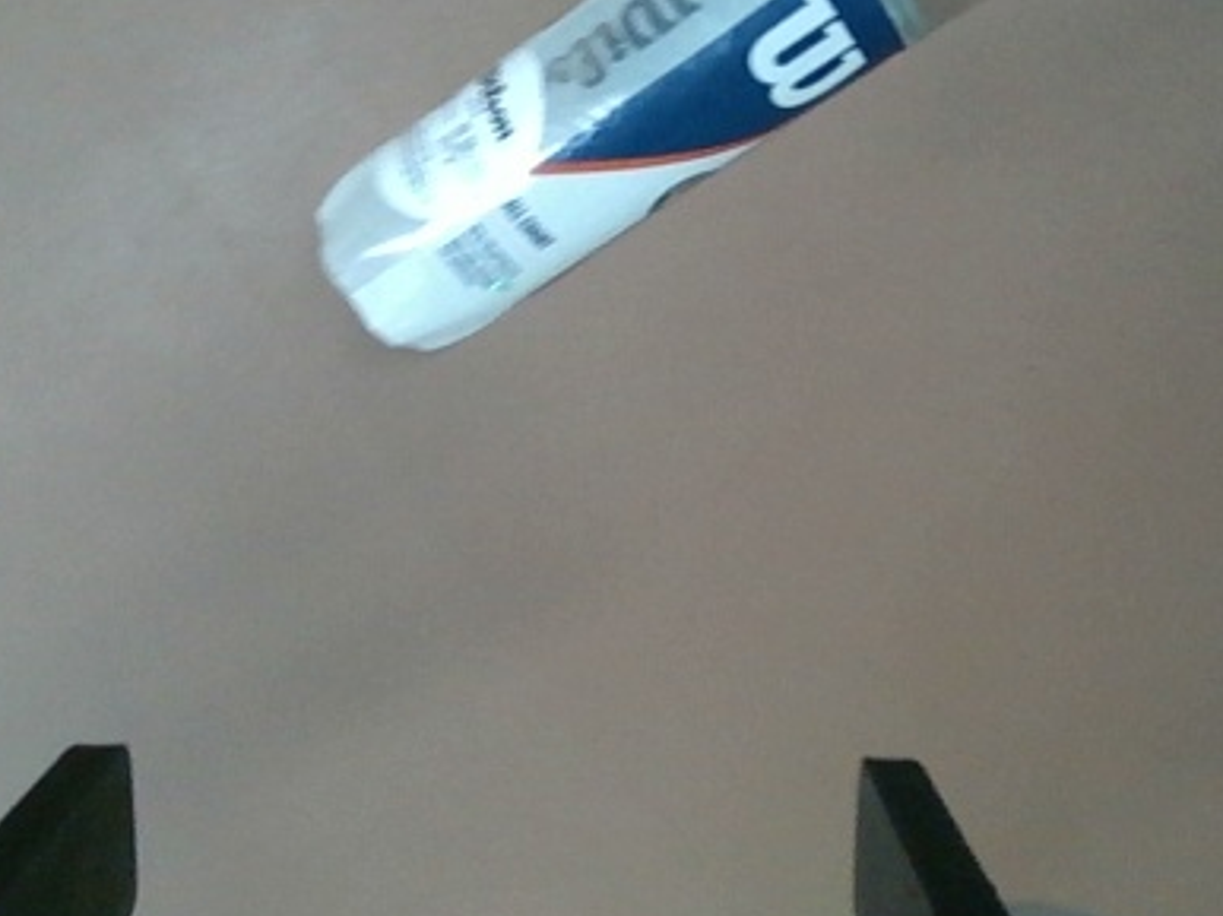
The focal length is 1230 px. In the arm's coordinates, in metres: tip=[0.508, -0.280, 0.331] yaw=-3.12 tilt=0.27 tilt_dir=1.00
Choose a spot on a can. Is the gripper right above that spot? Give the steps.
Can: at (771, 1)
Where the gripper would land: (674, 259)
Gap right in the image: about 0.035 m
Gap up in the image: about 0.099 m
Image right, in the arm's axes = (cos(yaw), sin(yaw)) = (cos(-3.12), sin(-3.12)) = (-1.000, -0.022)
Image up, in the arm's axes = (-sin(yaw), cos(yaw)) = (0.022, -1.000)
Move = gap right * image right + gap up * image up = 0.035 * (-1.000, -0.022) + 0.099 * (0.022, -1.000) = (-0.033, -0.100) m
Target = tip + move = (0.508, -0.280) + (-0.033, -0.100) = (0.475, -0.380) m
Length of the move = sqrt((-0.033)^2 + (-0.100)^2) = 0.105 m
Lined up (within 0.02 m)? 0.105 >= 0.02, so no
